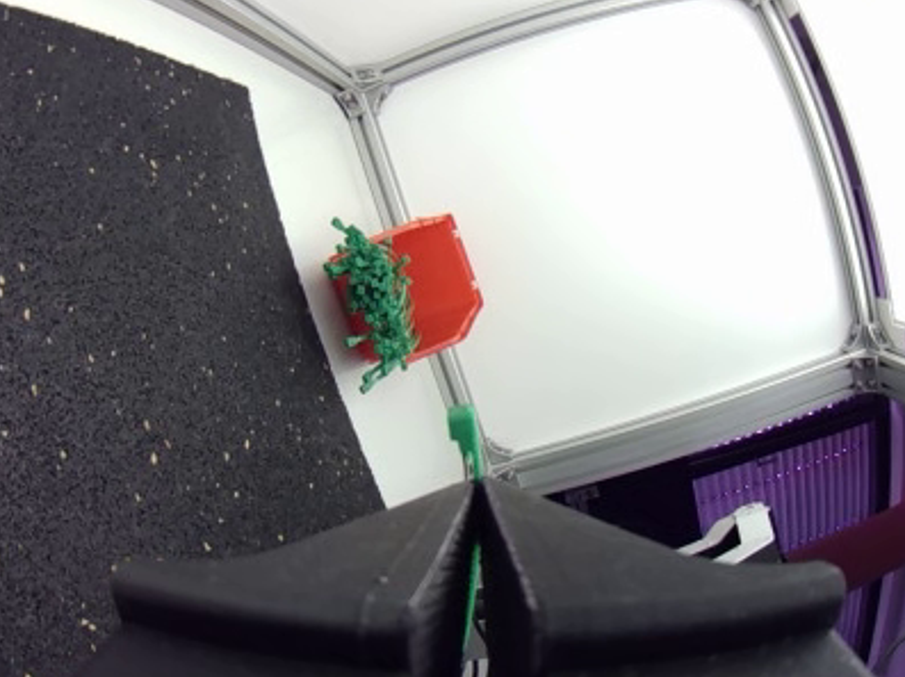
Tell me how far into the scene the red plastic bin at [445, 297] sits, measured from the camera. 72.6 centimetres
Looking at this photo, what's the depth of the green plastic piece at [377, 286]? 45.5 centimetres
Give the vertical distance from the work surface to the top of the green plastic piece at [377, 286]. 9.6 centimetres
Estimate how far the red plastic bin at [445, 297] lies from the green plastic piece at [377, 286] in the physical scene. 27.6 centimetres
